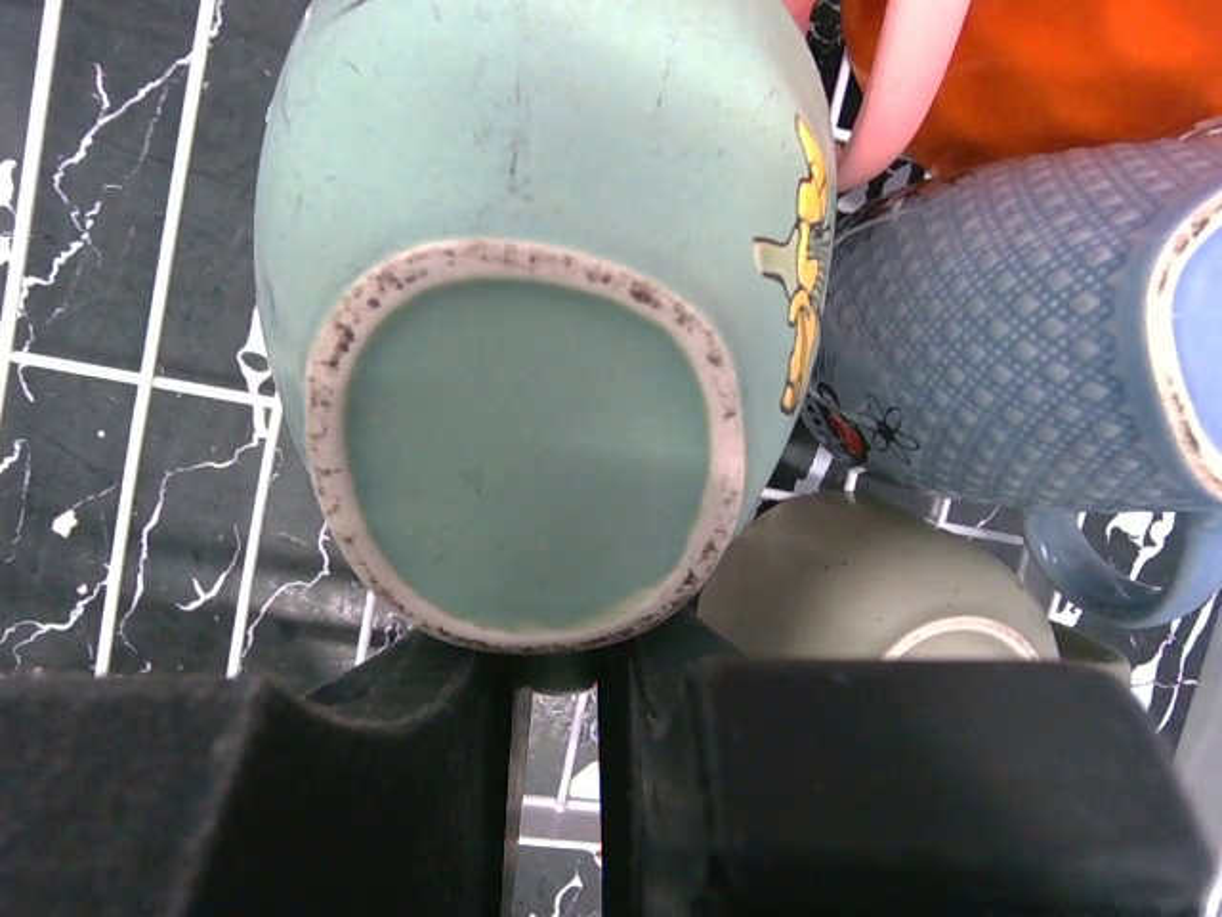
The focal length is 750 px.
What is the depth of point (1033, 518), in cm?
16.6
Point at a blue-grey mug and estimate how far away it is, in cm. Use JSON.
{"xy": [1020, 354], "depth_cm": 10.6}
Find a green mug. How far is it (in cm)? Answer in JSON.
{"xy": [545, 214], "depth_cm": 6.5}
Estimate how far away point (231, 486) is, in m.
0.202
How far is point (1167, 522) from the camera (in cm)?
25.1
